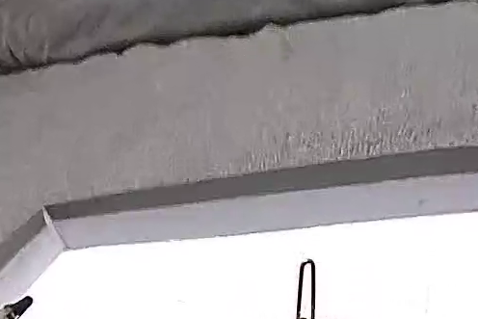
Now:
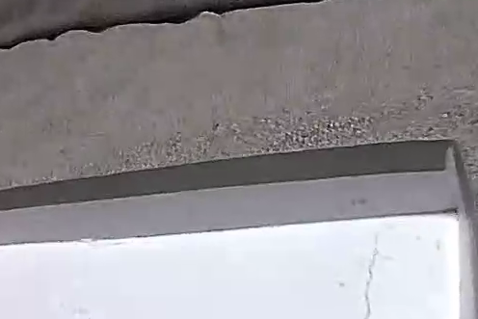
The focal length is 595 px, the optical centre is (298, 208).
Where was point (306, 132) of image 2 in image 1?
[370, 140]
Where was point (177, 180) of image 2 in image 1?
[255, 185]
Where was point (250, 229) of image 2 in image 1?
[321, 228]
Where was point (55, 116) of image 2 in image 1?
[129, 127]
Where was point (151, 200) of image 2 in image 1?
[231, 203]
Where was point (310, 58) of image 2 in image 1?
[371, 70]
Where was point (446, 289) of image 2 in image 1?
out of view
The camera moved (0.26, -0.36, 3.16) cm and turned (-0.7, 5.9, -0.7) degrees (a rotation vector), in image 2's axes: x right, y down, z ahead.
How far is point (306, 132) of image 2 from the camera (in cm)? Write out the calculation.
In image 1: (370, 140)
Lens distortion: small
Without the rotation = (370, 140) rotated by (0.7, -5.9, 0.7) degrees = (309, 134)
Parallax in x = 309 - 306 = 3 px, too small to triangulate
Estimated depth ≈ 35.8 cm
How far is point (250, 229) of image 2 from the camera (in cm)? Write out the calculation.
In image 1: (321, 228)
Lens distortion: small
Without the rotation = (321, 228) rotated by (0.7, -5.9, 0.7) degrees = (259, 221)
Parallax in x = 259 - 250 = 9 px, too small to triangulate
Estimated depth ≈ 27.5 cm
